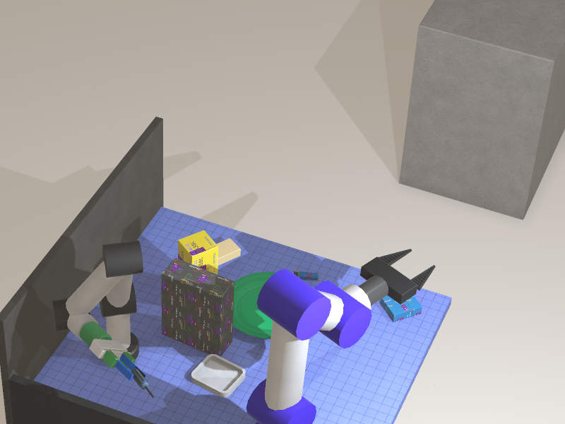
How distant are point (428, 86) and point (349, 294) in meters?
1.84

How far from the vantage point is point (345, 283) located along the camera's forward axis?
4.04 m

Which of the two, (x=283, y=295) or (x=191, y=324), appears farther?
(x=191, y=324)

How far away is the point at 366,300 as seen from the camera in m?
3.51

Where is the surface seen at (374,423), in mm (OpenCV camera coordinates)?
(217, 498, 3689)

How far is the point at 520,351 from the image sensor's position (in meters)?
4.93

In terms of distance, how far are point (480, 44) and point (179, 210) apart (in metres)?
1.17

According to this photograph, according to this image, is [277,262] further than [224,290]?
Yes

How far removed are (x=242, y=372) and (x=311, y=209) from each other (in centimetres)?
168.0

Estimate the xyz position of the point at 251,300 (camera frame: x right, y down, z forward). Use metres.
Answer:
(-0.080, 0.225, 3.975)

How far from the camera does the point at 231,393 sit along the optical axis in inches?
147.17

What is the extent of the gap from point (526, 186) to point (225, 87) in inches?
49.60

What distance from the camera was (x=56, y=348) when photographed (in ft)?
12.54

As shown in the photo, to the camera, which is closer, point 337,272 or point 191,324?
point 191,324

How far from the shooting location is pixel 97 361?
12.462ft

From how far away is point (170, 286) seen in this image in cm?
375.1

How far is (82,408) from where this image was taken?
355.8cm

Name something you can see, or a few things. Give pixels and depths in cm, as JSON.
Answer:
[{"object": "screwdriver", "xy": [141, 381], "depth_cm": 342.8}]
